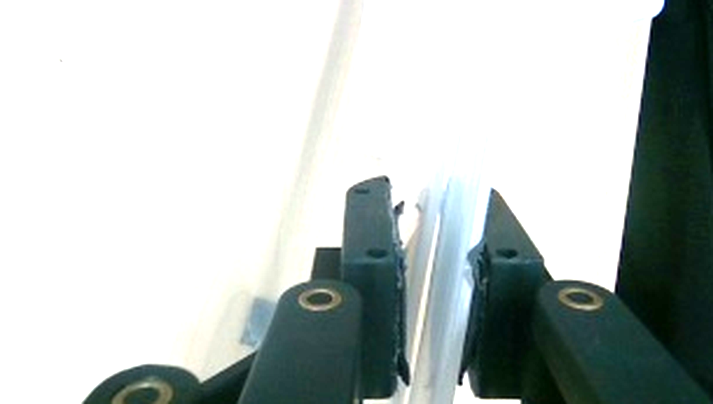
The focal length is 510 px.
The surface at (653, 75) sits 20.6 cm from the camera.
